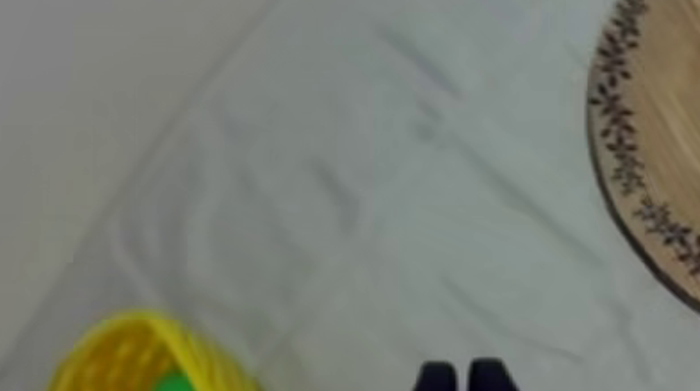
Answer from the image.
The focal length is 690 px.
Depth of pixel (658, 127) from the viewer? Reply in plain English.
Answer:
The distance from the camera to pixel (658, 127) comes out to 16.2 inches.
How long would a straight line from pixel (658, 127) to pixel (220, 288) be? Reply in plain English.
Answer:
As the crow flies, pixel (658, 127) to pixel (220, 288) is 14.5 inches.
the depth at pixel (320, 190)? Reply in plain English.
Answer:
Seen from the camera, pixel (320, 190) lies at a depth of 21.4 inches.
